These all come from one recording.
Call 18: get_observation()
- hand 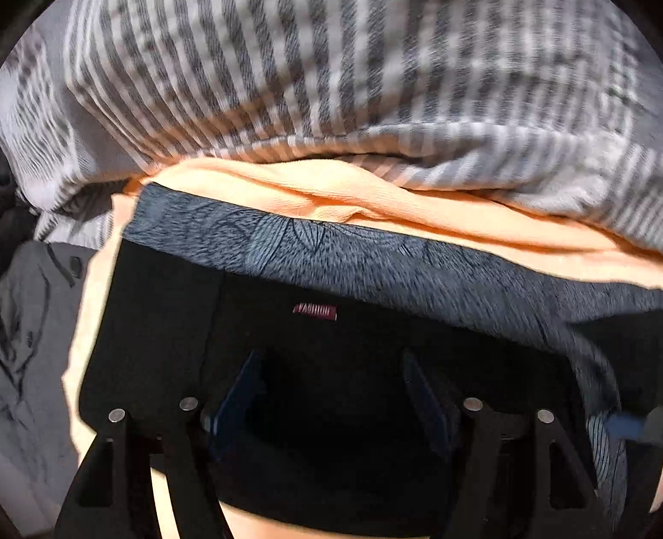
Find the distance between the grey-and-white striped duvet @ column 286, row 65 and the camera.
105 millimetres
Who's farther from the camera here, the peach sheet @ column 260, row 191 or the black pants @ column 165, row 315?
The peach sheet
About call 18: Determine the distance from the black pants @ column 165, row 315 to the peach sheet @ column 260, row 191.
93 millimetres
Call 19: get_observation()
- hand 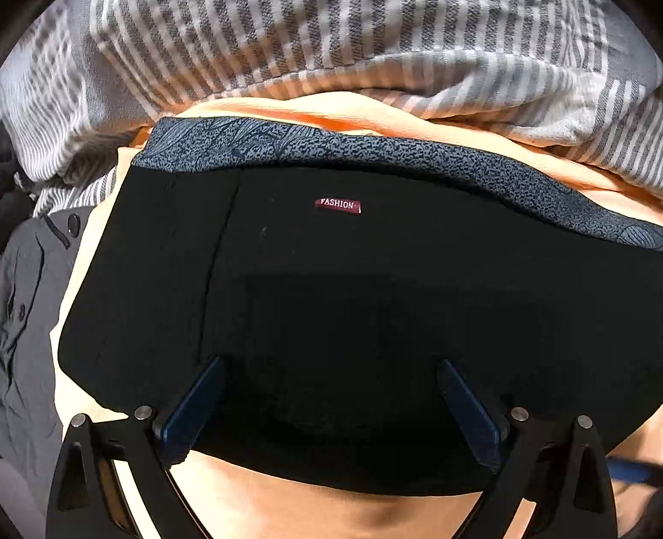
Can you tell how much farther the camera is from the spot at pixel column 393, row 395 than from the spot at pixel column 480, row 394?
45 millimetres
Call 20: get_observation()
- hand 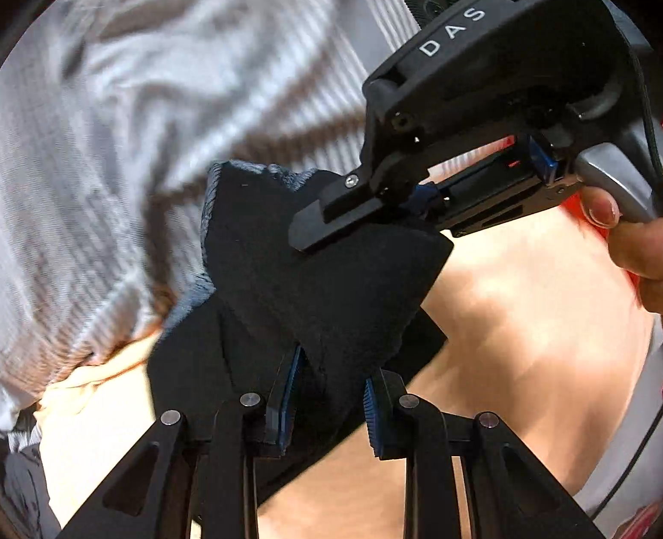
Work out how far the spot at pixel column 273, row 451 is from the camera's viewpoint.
63 millimetres
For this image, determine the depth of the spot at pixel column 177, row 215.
213 millimetres
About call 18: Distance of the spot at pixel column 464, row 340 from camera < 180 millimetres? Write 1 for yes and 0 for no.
1
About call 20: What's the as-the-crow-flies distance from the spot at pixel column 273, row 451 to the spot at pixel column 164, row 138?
241 millimetres
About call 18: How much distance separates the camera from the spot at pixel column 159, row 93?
116 millimetres
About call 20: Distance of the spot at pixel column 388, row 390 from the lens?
86 millimetres
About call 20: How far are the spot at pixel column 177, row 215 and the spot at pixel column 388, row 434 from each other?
239 millimetres
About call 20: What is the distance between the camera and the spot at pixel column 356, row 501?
170 millimetres
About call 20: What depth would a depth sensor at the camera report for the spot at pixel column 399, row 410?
72 millimetres
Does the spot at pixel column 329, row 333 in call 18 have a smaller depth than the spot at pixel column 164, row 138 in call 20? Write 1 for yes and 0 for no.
1
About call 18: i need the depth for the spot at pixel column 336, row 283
138 millimetres
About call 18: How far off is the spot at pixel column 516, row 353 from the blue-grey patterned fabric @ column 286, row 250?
145 millimetres
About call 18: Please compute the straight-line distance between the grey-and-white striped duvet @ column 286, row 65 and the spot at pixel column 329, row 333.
140 millimetres
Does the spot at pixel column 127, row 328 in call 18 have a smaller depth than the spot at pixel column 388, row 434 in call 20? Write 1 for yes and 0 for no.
0
